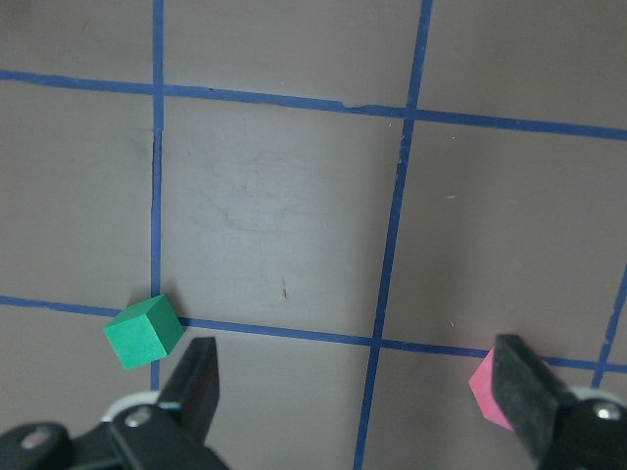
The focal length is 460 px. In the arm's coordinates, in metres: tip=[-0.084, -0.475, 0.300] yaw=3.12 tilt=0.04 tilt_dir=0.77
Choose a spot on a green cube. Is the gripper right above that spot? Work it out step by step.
Green cube: at (144, 332)
Going straight down, the gripper lands at: (349, 201)
Error right in the picture ≈ -0.197 m
Error up in the picture ≈ -0.115 m
Picture right, in the arm's axes = (cos(yaw), sin(yaw)) = (cos(3.12), sin(3.12)) = (-1.000, 0.022)
Picture up, in the arm's axes = (-sin(yaw), cos(yaw)) = (-0.022, -1.000)
Move = error right · picture right + error up · picture up = -0.197 · (-1.000, 0.022) + (-0.115) · (-0.022, -1.000) = (0.200, 0.111) m
Goal = tip + move = (-0.084, -0.475) + (0.200, 0.111) = (0.116, -0.364) m
Length of the move = √(0.200² + 0.111²) = 0.229 m
Lined up (within 0.02 m)? 0.229 ≥ 0.02, so no
